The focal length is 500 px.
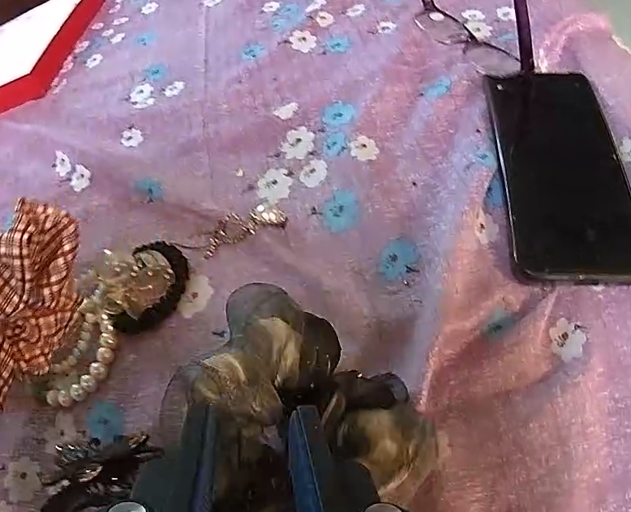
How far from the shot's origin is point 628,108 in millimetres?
273

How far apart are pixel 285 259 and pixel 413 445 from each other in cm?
13.5

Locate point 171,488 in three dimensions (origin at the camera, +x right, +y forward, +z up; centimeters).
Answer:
(-2.6, 8.2, -4.3)

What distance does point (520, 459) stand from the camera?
0.18 m

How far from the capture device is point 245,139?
13.32 inches

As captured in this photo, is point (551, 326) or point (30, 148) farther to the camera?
point (30, 148)

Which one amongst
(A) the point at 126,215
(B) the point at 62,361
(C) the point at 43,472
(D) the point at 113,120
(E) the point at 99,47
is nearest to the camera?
(C) the point at 43,472

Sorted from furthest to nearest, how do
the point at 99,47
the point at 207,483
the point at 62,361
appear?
the point at 99,47, the point at 62,361, the point at 207,483

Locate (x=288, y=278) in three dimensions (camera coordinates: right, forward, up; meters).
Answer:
(-0.014, 0.264, -0.012)

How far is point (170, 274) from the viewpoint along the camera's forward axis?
275 mm

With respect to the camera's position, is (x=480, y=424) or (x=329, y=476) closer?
(x=329, y=476)

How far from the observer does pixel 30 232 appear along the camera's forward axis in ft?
0.56

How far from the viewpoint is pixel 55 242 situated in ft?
0.59

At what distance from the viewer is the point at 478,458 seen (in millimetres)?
189

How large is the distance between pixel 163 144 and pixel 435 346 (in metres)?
0.26

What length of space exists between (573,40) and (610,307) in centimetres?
22.2

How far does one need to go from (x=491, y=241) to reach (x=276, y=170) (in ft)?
0.46

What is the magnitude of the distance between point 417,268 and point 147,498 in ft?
0.63

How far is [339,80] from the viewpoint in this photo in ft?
1.16

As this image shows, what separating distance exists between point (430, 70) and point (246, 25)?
0.20m

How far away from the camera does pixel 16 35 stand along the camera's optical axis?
55.2 cm

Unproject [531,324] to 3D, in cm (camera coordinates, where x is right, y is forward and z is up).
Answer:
(10.1, 21.5, -3.0)

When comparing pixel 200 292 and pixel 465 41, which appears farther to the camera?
pixel 465 41
